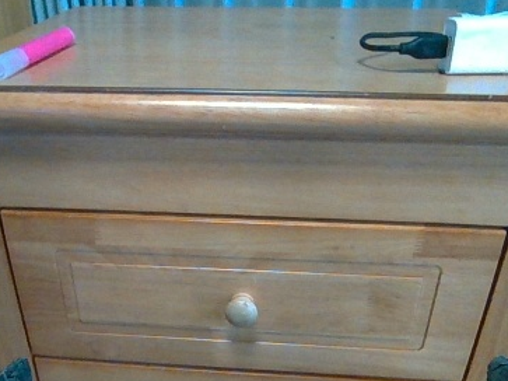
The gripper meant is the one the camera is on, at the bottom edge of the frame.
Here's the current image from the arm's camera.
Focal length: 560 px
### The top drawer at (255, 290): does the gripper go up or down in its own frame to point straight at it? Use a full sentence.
In the gripper frame, the vertical direction toward the top drawer at (255, 290) is down.

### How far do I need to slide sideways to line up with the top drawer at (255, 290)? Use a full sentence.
With respect to the gripper tips, the lateral displacement of the top drawer at (255, 290) is 2.9 centimeters to the right.

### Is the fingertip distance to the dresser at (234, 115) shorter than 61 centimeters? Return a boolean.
True

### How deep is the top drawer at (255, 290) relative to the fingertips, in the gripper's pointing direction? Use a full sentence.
In the pointing direction, the distance still to close between the jaws and the top drawer at (255, 290) is 28.2 centimeters.

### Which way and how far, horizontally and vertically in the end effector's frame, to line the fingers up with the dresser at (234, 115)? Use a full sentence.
The sideways and vertical offset from the gripper's axis to the dresser at (234, 115) is 0.9 centimeters to the right and 3.3 centimeters down.

